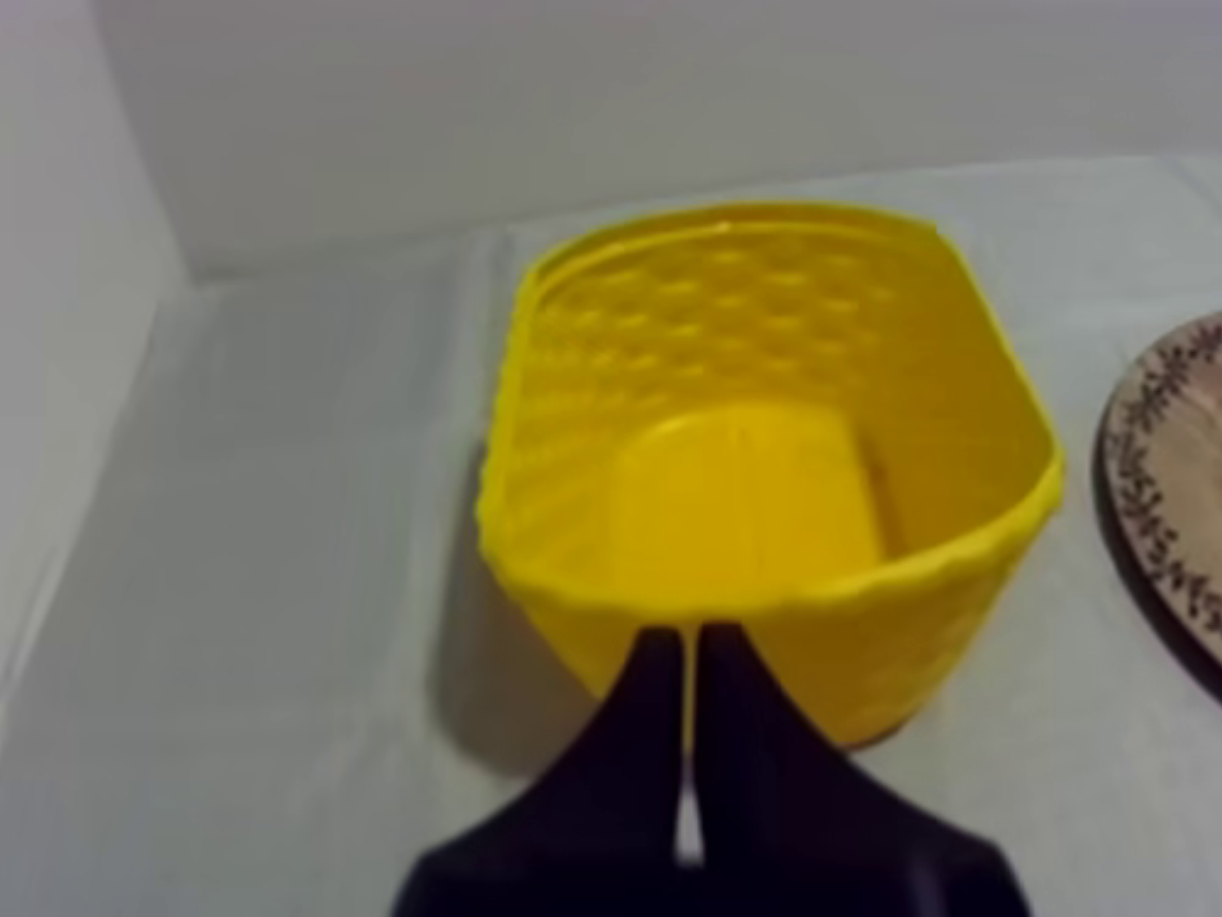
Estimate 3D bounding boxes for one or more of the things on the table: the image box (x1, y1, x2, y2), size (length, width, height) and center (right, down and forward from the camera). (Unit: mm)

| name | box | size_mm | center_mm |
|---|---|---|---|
| yellow plastic basket | [478, 202, 1063, 744] | [234, 193, 115] | [61, 2, 378] |

